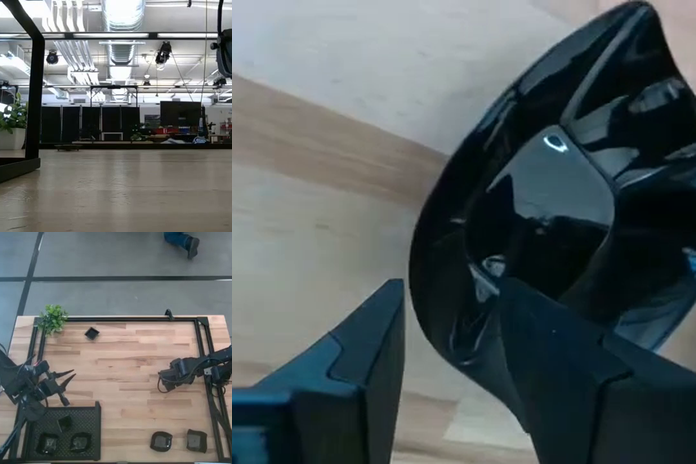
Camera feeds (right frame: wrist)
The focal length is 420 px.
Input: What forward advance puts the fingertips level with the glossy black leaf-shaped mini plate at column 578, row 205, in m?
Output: 0.009 m
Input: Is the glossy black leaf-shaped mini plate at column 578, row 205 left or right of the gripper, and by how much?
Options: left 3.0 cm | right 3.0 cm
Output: right 3.0 cm
